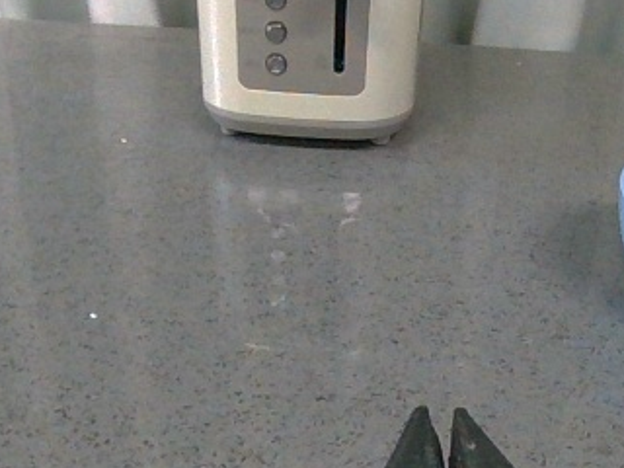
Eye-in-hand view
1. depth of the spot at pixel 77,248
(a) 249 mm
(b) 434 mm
b
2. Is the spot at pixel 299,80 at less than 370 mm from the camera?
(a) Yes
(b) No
b
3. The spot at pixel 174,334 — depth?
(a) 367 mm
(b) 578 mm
a
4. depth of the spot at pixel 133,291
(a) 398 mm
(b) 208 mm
a
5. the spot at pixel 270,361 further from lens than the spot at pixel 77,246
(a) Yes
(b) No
b
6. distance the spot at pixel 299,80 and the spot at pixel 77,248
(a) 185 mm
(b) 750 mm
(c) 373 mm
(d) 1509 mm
a
